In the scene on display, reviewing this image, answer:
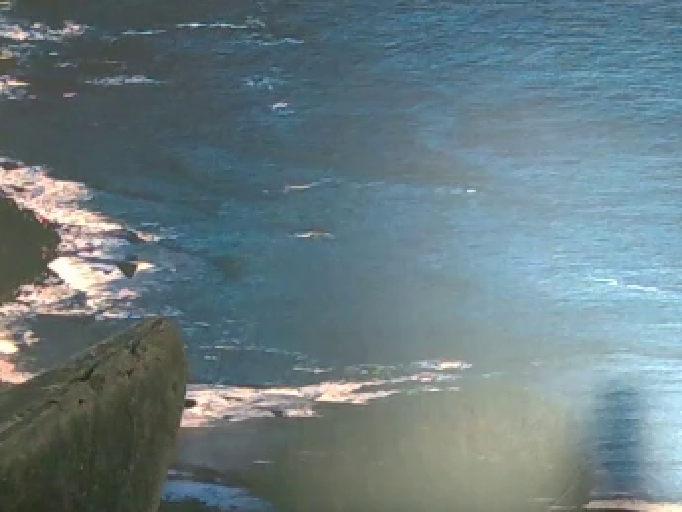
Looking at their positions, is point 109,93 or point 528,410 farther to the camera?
point 109,93

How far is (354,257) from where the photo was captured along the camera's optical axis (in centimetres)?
18.0

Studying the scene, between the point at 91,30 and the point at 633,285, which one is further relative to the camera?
the point at 91,30

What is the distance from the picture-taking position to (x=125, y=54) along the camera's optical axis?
198 mm

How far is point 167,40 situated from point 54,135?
3.2cm

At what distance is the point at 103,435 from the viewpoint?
122mm

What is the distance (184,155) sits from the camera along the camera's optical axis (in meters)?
0.189

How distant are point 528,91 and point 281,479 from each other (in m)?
0.100

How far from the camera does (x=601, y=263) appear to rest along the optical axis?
17.6 cm

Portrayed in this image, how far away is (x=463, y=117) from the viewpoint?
0.190 meters

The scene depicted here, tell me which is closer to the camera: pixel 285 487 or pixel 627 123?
pixel 285 487

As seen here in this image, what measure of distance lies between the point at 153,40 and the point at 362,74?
0.048 metres

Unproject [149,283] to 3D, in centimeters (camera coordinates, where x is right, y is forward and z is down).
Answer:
(-3.8, 18.0, 0.6)

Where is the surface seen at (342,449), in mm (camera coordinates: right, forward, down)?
(1, 167, 37)

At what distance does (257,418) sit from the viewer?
17.0 centimetres

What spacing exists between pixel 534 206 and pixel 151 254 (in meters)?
0.081

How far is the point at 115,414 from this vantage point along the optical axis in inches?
4.96

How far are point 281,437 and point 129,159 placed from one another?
0.225ft

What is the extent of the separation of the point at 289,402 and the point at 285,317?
0.017 meters

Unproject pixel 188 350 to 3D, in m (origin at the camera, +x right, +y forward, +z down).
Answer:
(-0.029, 0.175, 0.019)

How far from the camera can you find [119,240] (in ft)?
0.602
